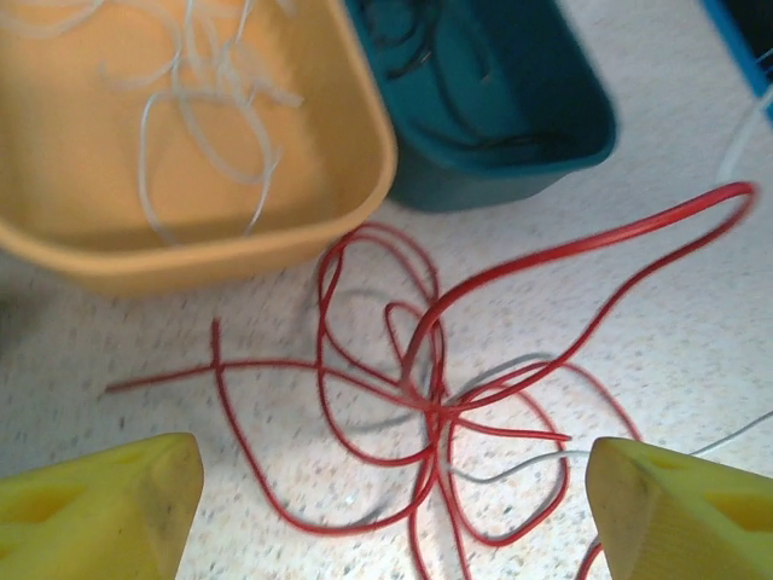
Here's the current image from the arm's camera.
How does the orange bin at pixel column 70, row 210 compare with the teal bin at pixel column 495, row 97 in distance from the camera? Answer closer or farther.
closer
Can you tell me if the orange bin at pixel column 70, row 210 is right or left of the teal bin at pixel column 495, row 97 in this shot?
left
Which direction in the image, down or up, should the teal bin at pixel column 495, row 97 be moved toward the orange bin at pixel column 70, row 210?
down
